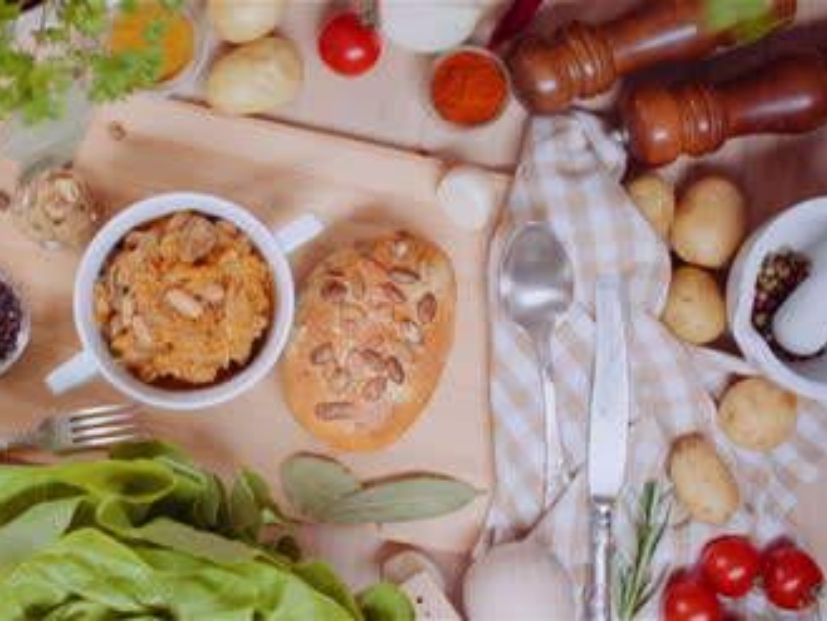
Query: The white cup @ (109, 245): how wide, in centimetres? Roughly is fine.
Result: 13 centimetres
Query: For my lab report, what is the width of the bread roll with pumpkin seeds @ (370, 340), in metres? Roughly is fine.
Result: 0.09 metres
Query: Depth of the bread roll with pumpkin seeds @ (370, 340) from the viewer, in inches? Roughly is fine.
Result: 37 inches
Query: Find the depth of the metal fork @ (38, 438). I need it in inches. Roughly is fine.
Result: 38 inches
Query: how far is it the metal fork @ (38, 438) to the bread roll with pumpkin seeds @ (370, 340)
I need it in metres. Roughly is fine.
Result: 0.21 metres
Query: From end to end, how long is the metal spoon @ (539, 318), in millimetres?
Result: 169 millimetres
